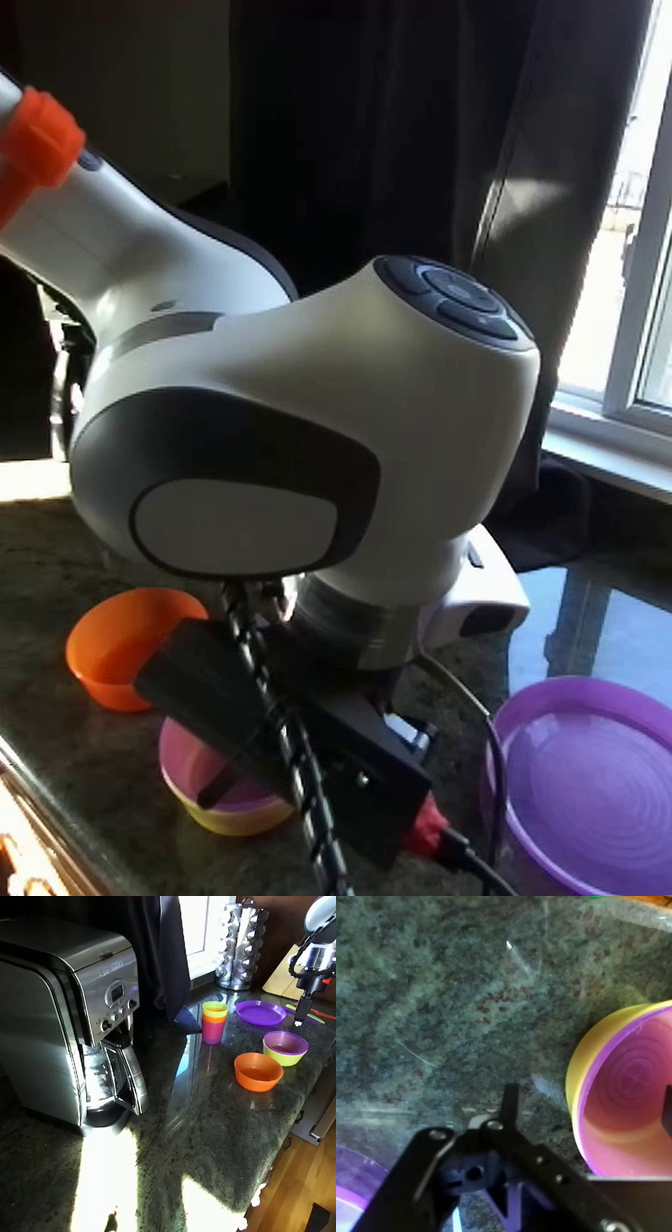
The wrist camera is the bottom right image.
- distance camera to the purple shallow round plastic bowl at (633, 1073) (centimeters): 23
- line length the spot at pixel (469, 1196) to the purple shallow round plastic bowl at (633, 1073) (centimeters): 14
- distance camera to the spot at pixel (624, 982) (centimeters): 21
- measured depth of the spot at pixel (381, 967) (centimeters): 19
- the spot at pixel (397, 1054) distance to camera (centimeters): 20
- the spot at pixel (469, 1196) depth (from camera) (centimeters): 25
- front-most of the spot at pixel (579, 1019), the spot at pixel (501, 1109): spot at pixel (501, 1109)
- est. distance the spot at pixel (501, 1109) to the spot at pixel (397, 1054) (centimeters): 10
